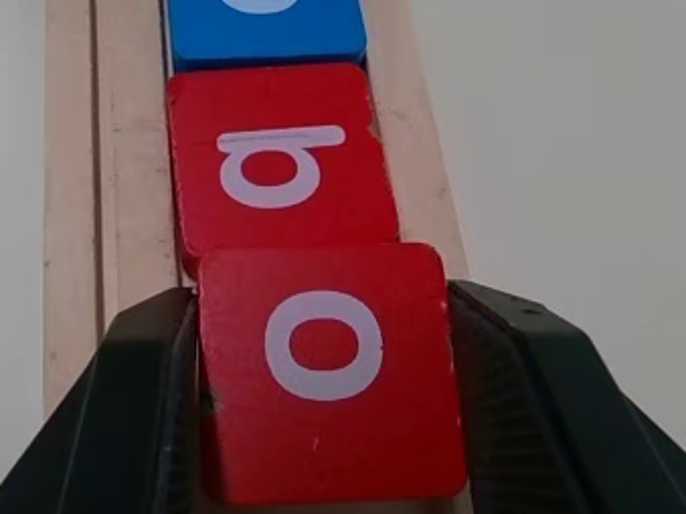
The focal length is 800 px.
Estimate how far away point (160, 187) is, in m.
0.113
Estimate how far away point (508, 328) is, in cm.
8.1
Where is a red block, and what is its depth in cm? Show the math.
Location: (324, 343)
Edge pixels: (325, 249), (335, 500)
Size in pixels = √((335 − 325)² + (500 − 249)²) = 251 px
True size ≈ 2.8 cm
Depth = focal length × true size / size in pixels = 800 × 2.8 / 251 = 8.9 cm
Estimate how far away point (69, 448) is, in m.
0.068
